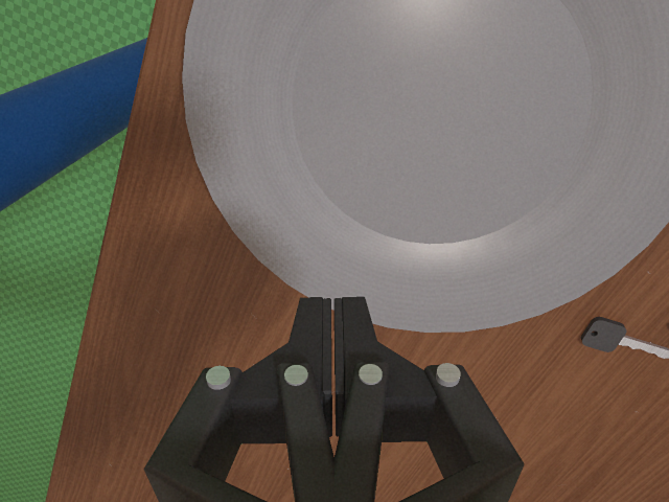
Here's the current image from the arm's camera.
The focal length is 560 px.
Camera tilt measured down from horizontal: 59°
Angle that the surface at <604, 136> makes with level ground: 17°
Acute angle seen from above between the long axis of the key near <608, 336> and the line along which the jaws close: 15°
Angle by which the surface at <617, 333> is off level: 0°
